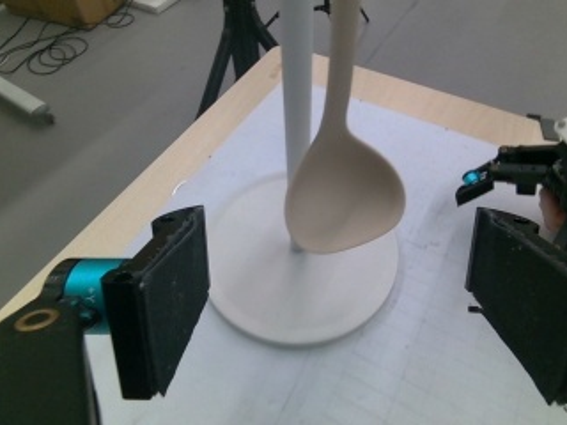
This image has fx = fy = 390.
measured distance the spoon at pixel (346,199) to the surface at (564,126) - 224 mm
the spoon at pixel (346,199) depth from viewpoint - 229 mm
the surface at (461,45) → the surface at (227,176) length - 1783 mm
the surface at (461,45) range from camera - 1800 mm
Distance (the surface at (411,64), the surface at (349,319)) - 1650 mm
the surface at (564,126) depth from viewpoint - 310 mm
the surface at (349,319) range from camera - 355 mm
